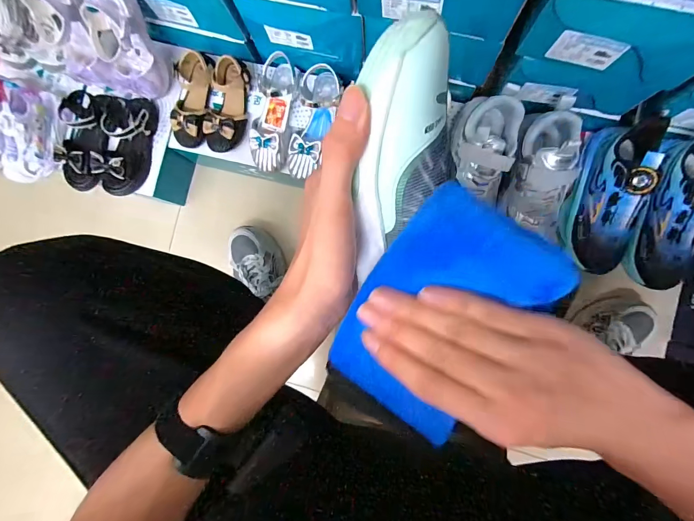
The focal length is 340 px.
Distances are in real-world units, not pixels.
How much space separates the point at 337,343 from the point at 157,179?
68.1 cm

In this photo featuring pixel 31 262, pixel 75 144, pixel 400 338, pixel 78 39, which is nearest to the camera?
pixel 400 338

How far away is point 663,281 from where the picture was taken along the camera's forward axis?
54.4cm

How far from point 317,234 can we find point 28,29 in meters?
0.80

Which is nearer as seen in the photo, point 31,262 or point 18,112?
point 31,262

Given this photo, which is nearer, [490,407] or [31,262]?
[490,407]

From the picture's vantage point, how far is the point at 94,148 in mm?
725

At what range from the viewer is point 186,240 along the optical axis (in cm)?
82.6

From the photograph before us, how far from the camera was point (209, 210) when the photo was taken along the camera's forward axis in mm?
797

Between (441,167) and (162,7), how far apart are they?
0.69 m

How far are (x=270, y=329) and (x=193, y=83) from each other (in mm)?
671

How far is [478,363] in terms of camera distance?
0.19 meters

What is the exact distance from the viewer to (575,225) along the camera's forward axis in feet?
1.91

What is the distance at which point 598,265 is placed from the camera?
0.57 m

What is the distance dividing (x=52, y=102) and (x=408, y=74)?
0.86 meters

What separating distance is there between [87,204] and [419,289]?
82.0 centimetres

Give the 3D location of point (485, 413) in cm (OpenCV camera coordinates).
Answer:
(7.8, 8.7, 19.1)

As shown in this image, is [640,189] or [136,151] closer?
[640,189]

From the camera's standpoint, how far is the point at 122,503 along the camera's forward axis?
22.7 cm

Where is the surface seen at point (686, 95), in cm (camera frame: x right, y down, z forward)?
(48.1, -23.4, 48.0)

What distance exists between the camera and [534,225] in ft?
1.84

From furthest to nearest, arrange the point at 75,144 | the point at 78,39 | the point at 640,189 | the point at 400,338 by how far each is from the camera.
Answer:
1. the point at 75,144
2. the point at 78,39
3. the point at 640,189
4. the point at 400,338

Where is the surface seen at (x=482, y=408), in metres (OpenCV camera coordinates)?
(0.077, 0.084, 0.192)
